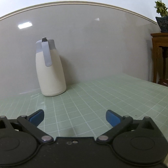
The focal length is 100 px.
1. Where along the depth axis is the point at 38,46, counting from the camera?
roughly 363 millimeters
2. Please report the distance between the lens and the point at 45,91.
roughly 408 millimeters
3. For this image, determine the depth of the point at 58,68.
roughly 401 millimeters
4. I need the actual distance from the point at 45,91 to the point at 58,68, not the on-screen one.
roughly 116 millimeters
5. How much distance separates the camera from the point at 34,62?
roughly 467 millimeters
